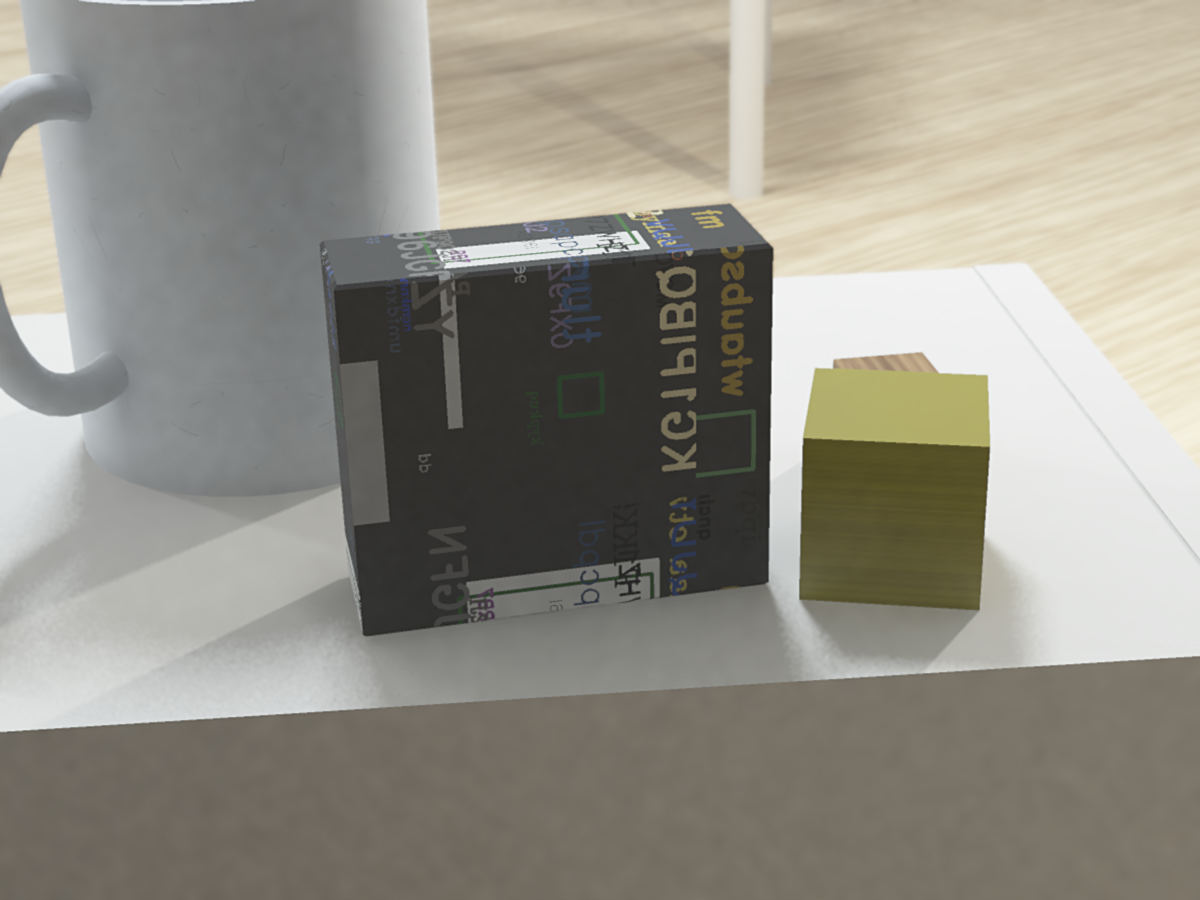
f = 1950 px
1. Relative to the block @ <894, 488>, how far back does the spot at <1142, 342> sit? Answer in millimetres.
950 mm
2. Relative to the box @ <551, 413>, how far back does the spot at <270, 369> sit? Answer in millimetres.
60 mm
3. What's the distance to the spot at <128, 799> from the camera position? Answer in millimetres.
373 mm
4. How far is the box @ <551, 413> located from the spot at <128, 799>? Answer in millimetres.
110 mm
